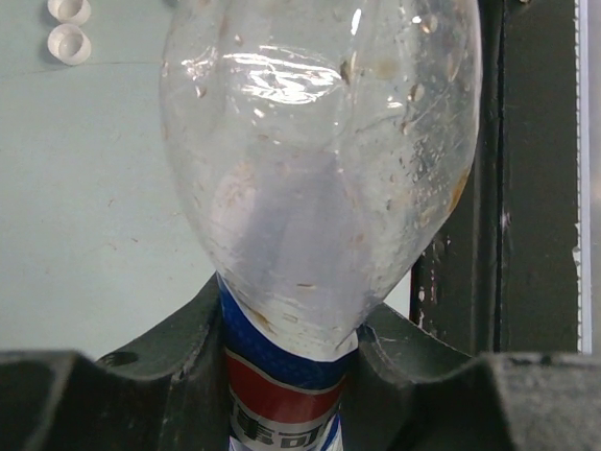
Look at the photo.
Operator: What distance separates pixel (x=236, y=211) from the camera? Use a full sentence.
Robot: Looking through the camera, pixel (x=236, y=211) is about 6.8 centimeters away.
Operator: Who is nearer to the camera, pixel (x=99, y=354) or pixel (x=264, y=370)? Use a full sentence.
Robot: Looking at pixel (x=99, y=354) and pixel (x=264, y=370), the camera sits closer to pixel (x=264, y=370).
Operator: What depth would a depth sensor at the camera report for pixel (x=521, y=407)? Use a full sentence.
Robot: In this image, the depth of pixel (x=521, y=407) is roughly 3.1 centimeters.
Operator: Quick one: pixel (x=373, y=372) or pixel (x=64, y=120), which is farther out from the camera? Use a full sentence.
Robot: Comparing how far pixel (x=64, y=120) and pixel (x=373, y=372) are from the camera, the farther is pixel (x=64, y=120).
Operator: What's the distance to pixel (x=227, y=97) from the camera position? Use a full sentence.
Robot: The depth of pixel (x=227, y=97) is 6.5 centimeters.
